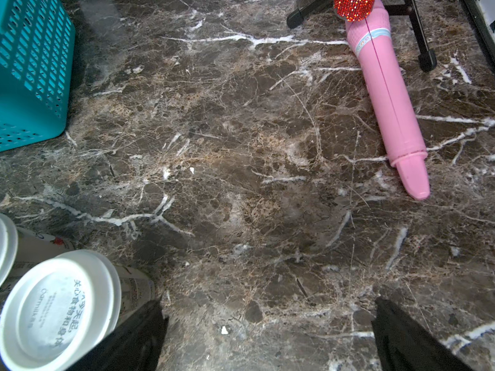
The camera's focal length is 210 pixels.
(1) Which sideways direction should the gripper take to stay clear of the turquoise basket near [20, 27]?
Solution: right
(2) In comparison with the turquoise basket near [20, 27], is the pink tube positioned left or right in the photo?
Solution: right
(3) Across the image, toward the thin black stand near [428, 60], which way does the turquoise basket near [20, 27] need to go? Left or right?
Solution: right
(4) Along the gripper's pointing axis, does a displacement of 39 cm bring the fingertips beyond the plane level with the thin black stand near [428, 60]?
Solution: Yep.
